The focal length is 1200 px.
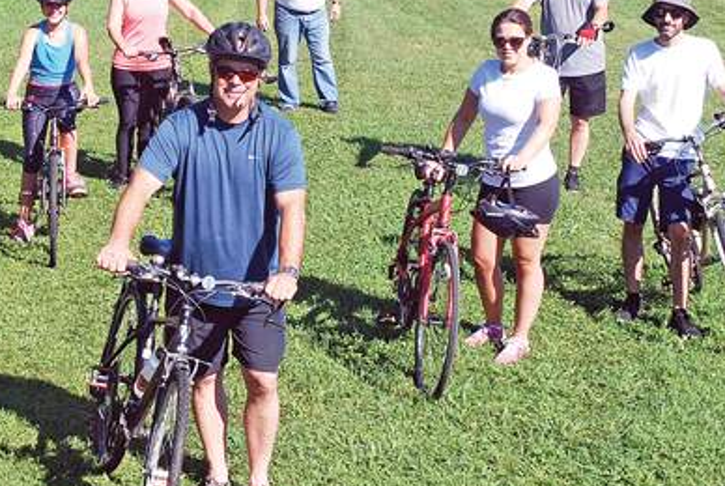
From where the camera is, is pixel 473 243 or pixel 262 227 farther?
pixel 473 243

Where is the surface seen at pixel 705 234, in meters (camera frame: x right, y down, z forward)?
(2.34, -0.06, 8.53)

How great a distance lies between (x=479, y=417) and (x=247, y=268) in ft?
7.06

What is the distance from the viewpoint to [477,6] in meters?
22.4

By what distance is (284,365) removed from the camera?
24.7 feet

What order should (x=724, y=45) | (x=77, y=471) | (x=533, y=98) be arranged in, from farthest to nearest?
(x=724, y=45)
(x=533, y=98)
(x=77, y=471)

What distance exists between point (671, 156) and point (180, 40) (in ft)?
40.0

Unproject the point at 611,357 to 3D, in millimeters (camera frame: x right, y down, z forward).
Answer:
(1562, 721, 7794)

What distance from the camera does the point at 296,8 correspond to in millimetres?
12897

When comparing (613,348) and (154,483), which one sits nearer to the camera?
(154,483)

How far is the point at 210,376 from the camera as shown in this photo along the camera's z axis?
5494mm

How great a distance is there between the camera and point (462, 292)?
900cm

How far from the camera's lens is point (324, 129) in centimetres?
1347

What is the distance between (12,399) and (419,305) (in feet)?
8.06

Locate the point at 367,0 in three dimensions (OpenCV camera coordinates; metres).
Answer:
(0.08, -4.58, 22.72)

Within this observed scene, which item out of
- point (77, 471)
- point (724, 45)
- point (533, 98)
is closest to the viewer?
point (77, 471)

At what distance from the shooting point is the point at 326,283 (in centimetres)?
885

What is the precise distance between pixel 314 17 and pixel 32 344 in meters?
6.48

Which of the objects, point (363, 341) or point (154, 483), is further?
point (363, 341)

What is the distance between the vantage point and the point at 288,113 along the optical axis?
14109 millimetres

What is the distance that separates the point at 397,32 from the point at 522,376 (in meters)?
13.3

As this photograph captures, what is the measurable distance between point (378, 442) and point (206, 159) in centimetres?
217

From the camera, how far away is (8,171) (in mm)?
11670
